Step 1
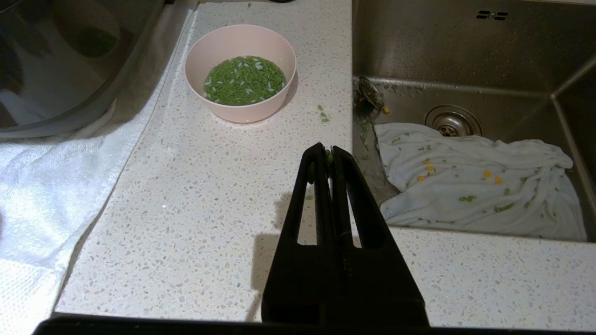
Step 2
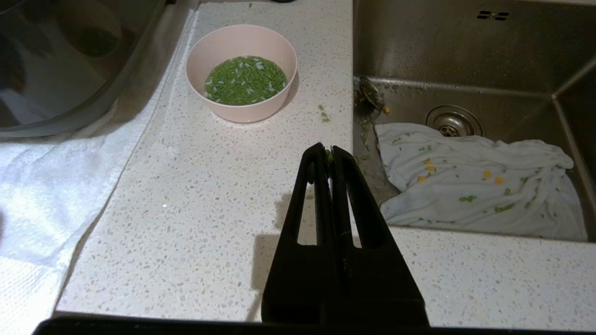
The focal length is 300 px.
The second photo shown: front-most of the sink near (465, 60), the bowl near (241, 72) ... The bowl.
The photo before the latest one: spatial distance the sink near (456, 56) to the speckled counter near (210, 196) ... 52.1 centimetres.
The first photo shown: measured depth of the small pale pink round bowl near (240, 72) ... 37.4 centimetres.
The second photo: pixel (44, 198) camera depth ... 31.5 centimetres.
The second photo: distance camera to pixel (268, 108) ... 33.5 centimetres.
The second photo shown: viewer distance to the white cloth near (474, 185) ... 52.2 centimetres.
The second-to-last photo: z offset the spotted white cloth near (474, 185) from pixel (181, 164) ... 18.5 centimetres.
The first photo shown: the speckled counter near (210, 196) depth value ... 32.0 centimetres.
